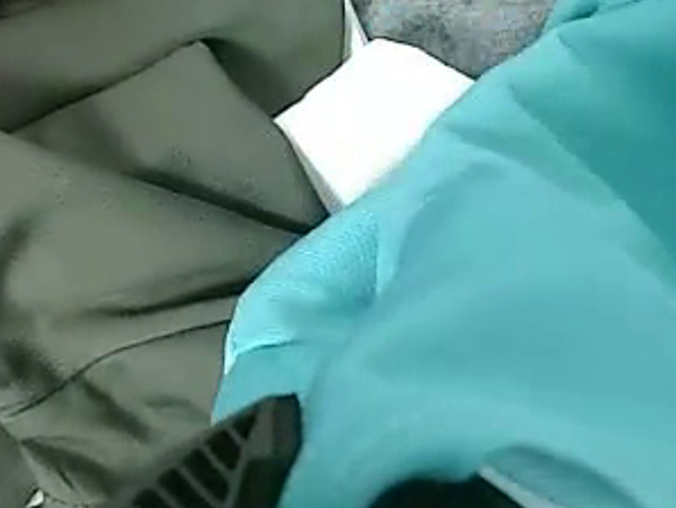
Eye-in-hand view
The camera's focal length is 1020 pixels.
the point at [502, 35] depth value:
25.3 cm
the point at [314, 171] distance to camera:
23.1 cm
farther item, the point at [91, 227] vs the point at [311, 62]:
the point at [311, 62]
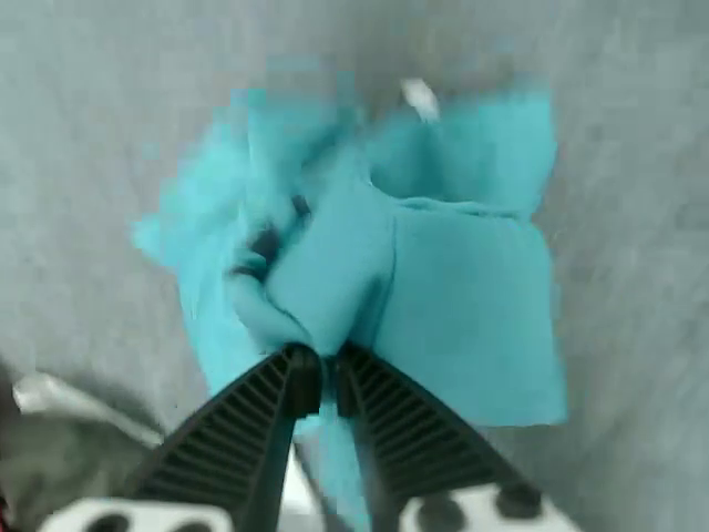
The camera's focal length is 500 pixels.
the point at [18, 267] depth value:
29.4 cm
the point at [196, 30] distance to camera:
28.0 cm
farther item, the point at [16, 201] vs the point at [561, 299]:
the point at [16, 201]
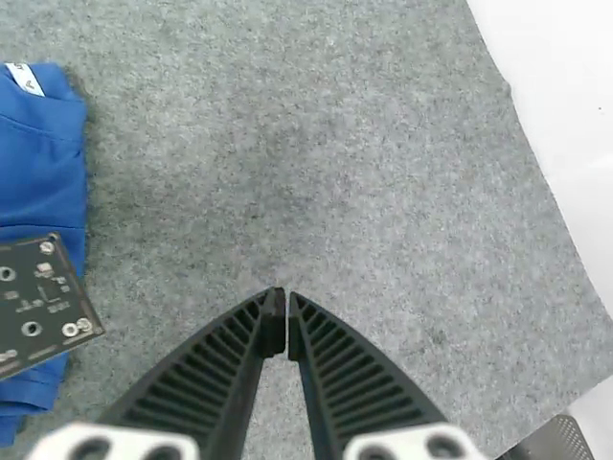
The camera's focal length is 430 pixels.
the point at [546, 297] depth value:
40.1 cm
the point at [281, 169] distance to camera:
32.7 cm
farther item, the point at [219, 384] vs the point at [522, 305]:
the point at [522, 305]
